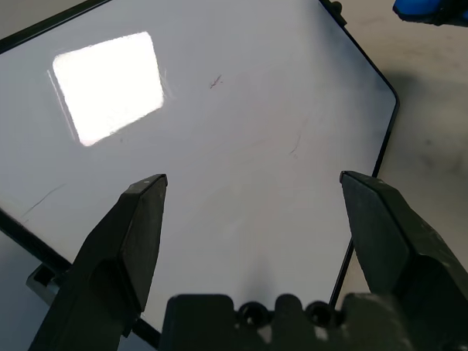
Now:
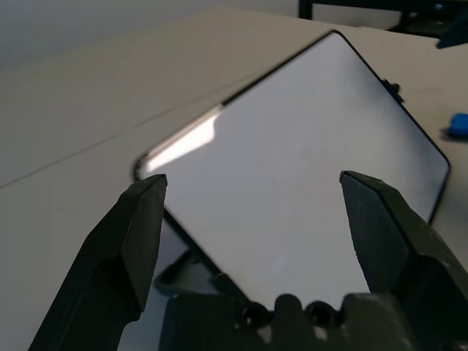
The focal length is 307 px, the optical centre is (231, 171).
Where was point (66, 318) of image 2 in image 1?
on the gripper
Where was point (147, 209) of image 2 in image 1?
on the gripper
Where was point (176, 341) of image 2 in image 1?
on the gripper
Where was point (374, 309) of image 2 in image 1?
on the gripper
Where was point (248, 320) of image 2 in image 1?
on the gripper
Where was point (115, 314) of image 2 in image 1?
on the gripper
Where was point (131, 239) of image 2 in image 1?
on the gripper
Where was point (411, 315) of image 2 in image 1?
on the gripper
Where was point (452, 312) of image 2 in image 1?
on the gripper
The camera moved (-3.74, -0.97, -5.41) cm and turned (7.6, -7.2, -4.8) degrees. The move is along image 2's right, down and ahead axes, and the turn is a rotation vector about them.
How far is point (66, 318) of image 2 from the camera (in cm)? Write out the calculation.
In image 1: it moves with the camera, so can't triangulate
Depth by eye ~ 6.3 cm
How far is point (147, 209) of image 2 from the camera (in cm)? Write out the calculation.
In image 1: it moves with the camera, so can't triangulate
Depth by eye ~ 10.2 cm
